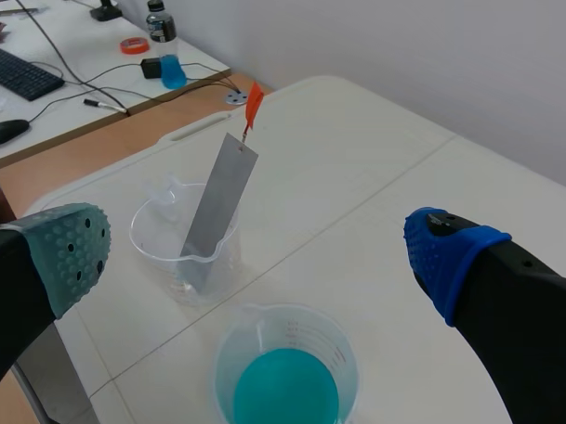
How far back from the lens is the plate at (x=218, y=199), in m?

0.329 metres

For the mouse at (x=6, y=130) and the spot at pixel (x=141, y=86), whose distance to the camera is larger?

The spot at pixel (x=141, y=86)

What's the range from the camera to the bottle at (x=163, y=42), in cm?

95.4 centimetres

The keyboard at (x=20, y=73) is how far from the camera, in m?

1.083 metres

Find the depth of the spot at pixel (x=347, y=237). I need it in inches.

16.1 inches

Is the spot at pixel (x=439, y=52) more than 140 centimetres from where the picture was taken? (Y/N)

N

